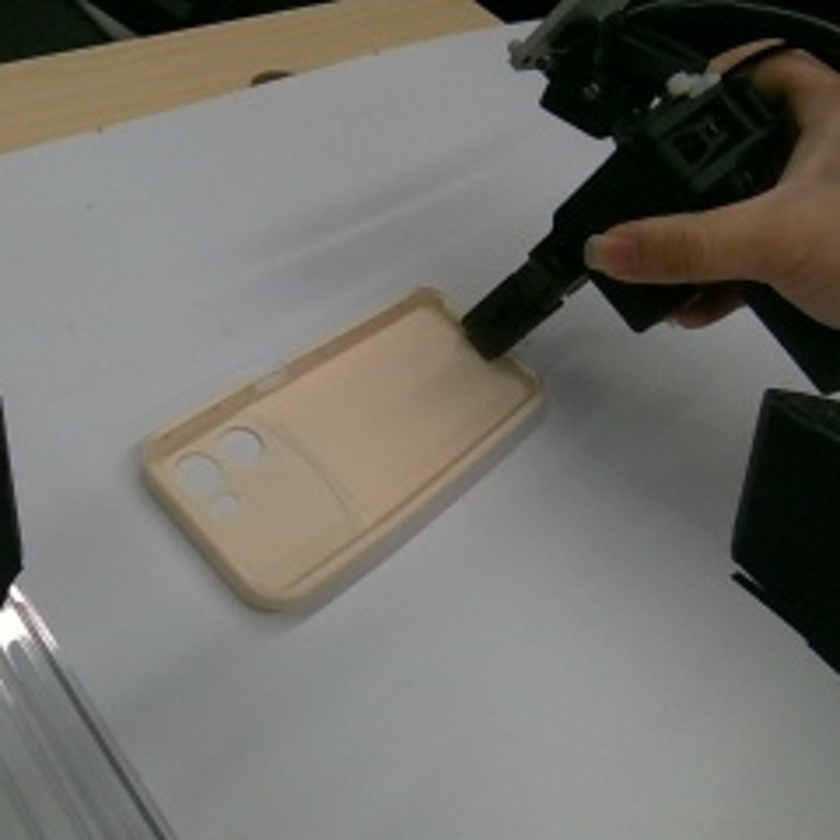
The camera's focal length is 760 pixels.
<question>For my lab report, what is the width of the beige phone case? I need it in metres. A rough figure will do.</question>
<answer>0.09 m</answer>
<question>depth from camera for the beige phone case
I need it in metres. A rough figure will do.</question>
<answer>0.29 m</answer>
